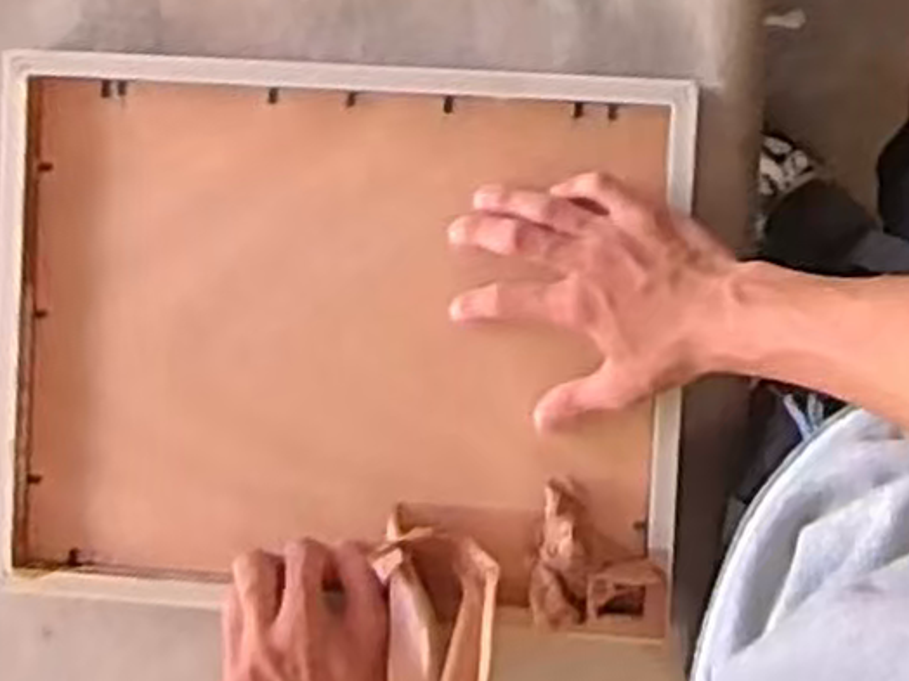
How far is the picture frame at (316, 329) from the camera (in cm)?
68.0
